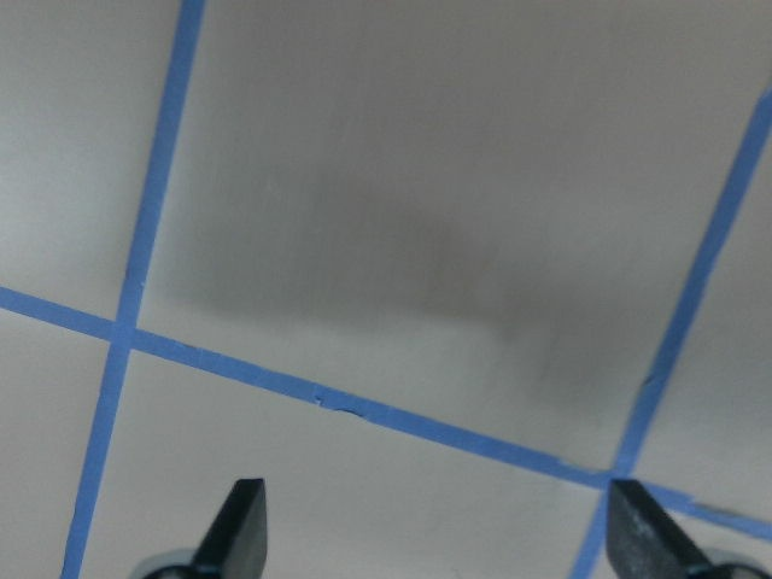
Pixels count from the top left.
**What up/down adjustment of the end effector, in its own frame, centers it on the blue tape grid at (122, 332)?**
Move 0.027 metres up.

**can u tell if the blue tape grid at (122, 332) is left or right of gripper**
Left, judging by the image.

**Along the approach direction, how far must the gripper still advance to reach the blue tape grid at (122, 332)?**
Approx. 0.101 metres.

